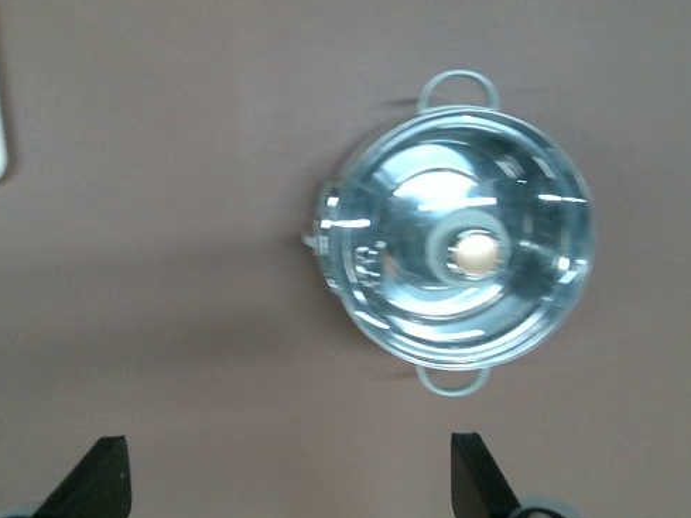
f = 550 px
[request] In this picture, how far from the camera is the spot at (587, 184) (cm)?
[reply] 63.1 centimetres
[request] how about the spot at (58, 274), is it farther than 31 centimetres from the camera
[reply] Yep
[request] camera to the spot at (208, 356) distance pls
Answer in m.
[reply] 0.647 metres
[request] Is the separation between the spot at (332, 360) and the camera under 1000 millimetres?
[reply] Yep
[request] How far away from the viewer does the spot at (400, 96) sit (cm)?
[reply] 60.4 centimetres
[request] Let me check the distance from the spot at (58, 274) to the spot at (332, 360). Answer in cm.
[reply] 33.6 centimetres
